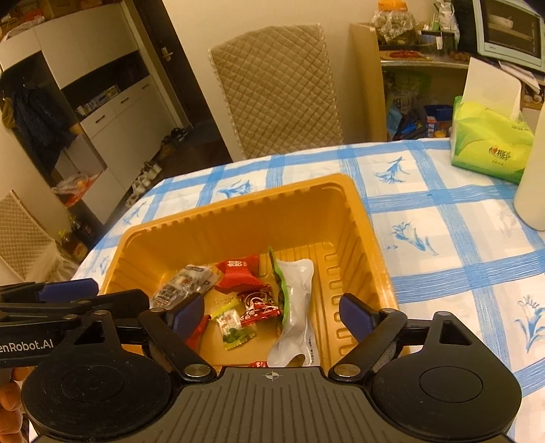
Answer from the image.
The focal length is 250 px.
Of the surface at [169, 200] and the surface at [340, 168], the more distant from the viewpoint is the surface at [169, 200].
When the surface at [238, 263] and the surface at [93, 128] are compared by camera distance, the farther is the surface at [93, 128].
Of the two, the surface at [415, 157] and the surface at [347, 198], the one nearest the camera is the surface at [347, 198].
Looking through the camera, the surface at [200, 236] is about 27.8 cm away.
